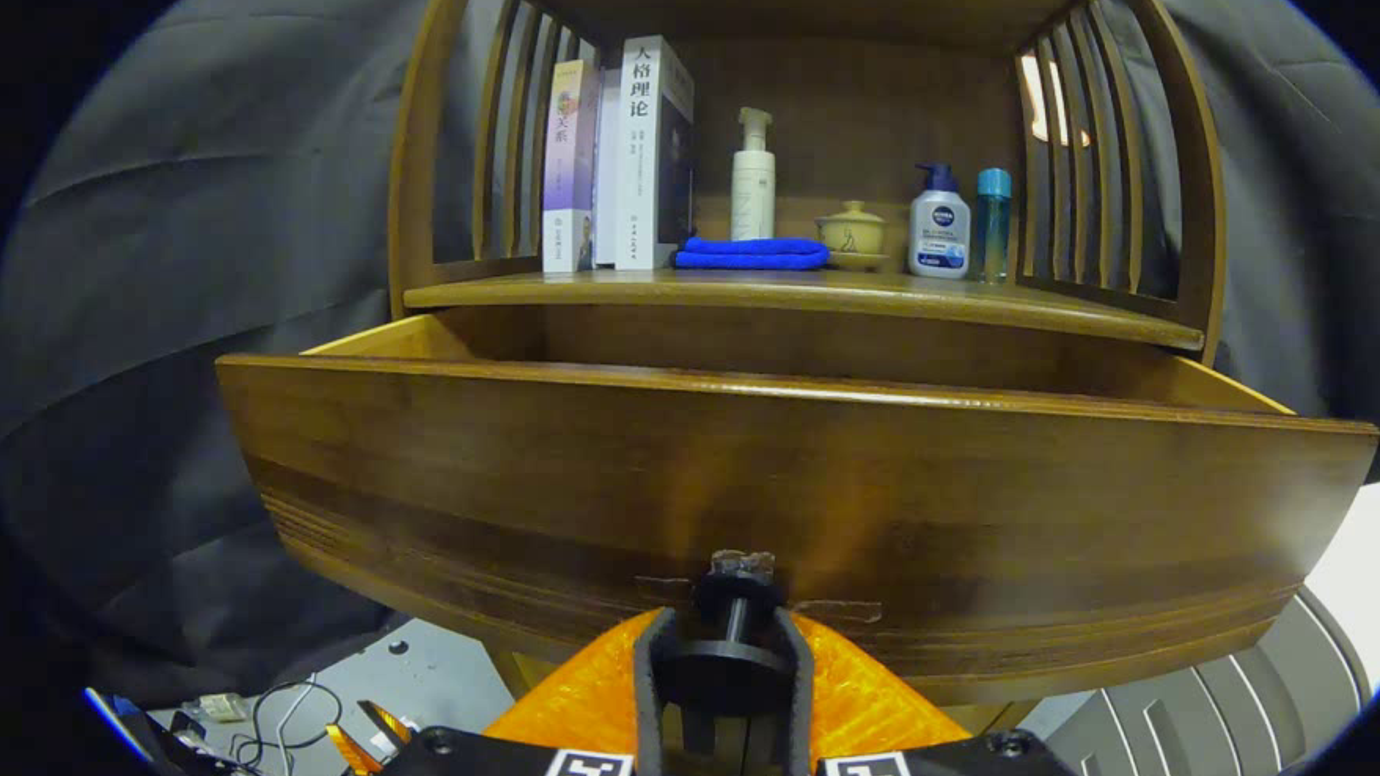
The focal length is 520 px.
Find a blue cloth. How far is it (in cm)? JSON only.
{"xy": [792, 253], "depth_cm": 43.9}
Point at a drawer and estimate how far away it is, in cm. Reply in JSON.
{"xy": [1036, 505], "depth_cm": 12.6}
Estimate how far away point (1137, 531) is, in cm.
12.4
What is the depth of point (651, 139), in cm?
38.2
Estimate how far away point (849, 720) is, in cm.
8.6
